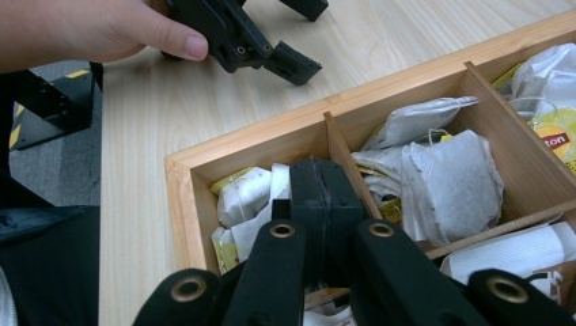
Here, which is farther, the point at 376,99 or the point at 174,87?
the point at 174,87

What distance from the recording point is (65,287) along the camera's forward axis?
25.4cm

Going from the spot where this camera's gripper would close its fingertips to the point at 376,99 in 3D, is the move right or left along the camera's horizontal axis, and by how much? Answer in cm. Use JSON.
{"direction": "right", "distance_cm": 3.2}

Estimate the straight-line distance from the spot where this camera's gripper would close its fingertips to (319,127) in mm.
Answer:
37

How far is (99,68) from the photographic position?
0.985ft

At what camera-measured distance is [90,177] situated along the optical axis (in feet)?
3.477

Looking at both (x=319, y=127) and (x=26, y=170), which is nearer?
(x=319, y=127)

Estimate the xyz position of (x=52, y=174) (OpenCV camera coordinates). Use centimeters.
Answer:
(-88.2, 4.1, 110.0)

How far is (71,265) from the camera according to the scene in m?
0.267

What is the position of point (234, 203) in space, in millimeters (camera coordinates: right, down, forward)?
(-26, 20, 147)

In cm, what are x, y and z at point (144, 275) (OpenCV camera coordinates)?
(-9.4, 7.3, 19.3)

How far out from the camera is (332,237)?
3.23 inches

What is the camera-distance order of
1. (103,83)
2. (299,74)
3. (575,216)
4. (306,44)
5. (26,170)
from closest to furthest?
(575,216)
(299,74)
(306,44)
(103,83)
(26,170)

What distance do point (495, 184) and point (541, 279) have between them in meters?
0.042

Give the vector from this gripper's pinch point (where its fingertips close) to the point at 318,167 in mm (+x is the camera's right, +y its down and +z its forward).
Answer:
(4, -7, 6)

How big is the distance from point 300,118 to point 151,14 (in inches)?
5.26

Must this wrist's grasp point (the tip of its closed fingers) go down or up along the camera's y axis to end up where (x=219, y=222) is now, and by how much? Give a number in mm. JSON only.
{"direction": "down", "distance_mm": 21}

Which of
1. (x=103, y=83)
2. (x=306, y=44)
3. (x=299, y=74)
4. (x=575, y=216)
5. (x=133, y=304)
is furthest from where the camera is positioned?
(x=103, y=83)

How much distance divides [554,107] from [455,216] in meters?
0.066

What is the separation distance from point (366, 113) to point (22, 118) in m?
1.596

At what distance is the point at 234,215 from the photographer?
0.480ft

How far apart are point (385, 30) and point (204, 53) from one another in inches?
6.23

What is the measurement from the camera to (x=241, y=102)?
0.246 meters

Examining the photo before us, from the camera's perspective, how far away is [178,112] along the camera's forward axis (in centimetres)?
25.2

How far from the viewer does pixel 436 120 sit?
0.136 m

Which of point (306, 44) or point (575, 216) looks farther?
point (306, 44)

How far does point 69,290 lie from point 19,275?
0.050 m
